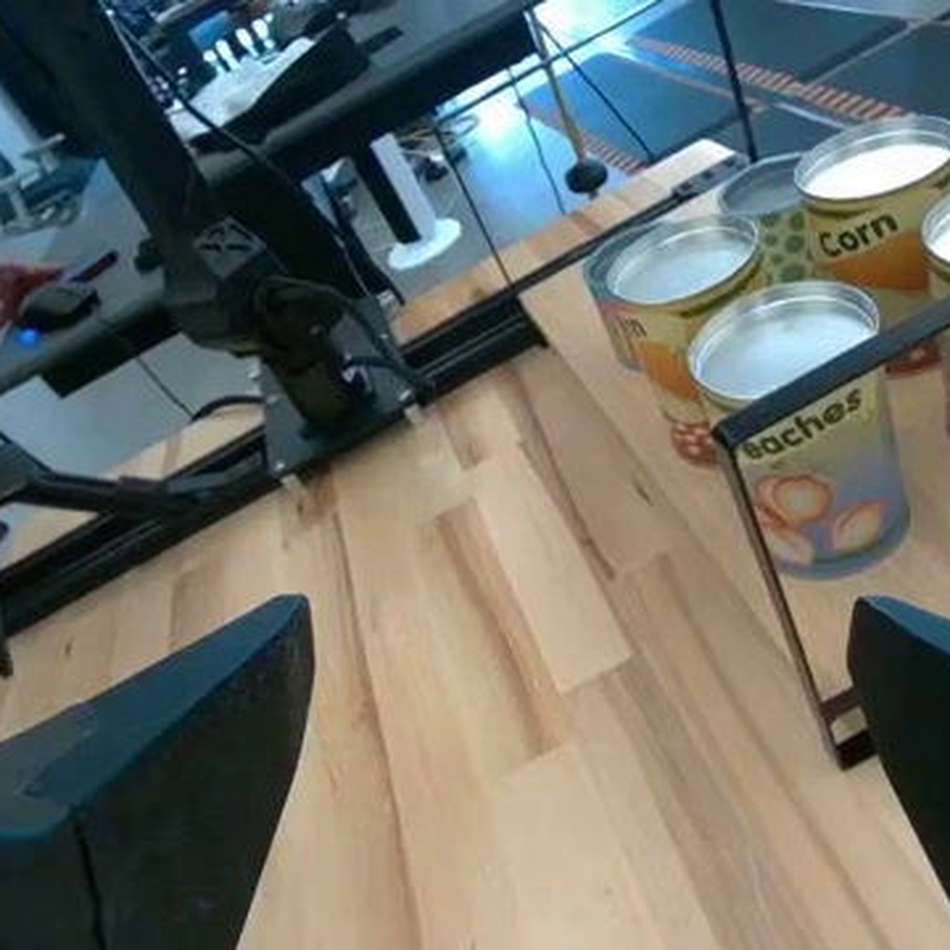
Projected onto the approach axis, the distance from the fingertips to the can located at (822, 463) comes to 195 millimeters.
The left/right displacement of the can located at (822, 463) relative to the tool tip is 101 millimeters to the right.
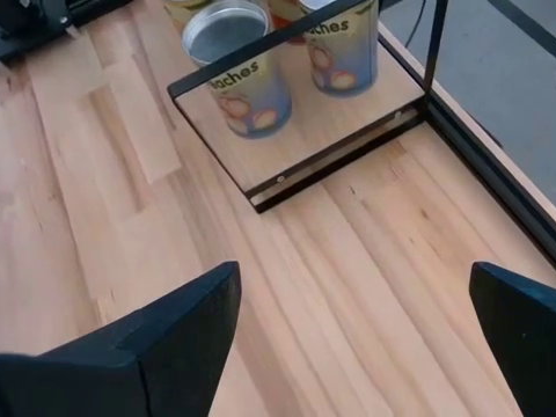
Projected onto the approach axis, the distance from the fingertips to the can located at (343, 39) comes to 243 millimeters.
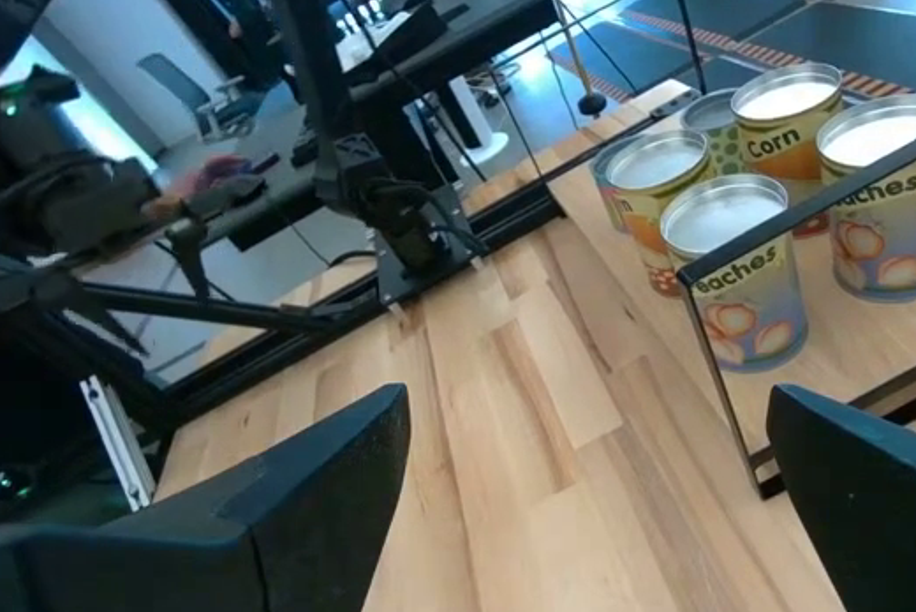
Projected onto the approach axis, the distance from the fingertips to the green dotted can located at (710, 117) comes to 367 millimeters.
